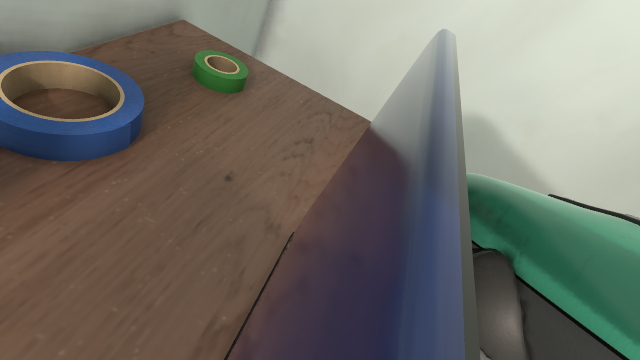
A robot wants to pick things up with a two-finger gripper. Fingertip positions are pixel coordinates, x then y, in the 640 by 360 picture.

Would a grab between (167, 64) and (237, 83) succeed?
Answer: No

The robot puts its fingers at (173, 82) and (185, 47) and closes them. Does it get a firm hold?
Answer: No

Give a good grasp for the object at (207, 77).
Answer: [[183, 63], [253, 85]]

